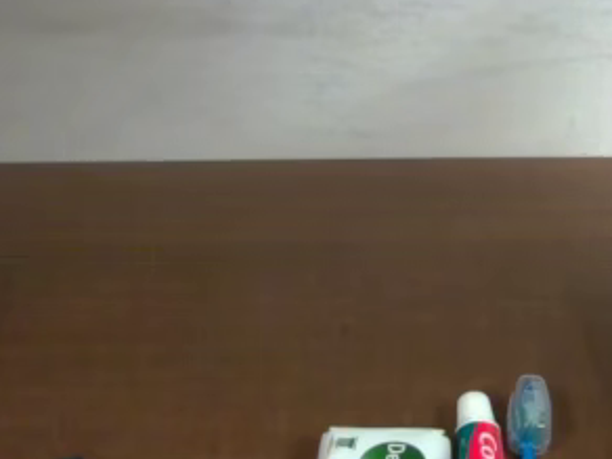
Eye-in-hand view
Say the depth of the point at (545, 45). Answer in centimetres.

That's 55 centimetres.

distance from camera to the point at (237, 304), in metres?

I'd say 0.44 metres.

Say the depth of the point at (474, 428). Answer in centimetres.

Estimated at 29 centimetres.

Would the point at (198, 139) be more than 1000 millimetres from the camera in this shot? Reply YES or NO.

NO.

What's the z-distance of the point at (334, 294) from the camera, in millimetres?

Its depth is about 437 millimetres.

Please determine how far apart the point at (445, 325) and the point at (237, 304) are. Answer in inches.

The distance is about 5 inches.

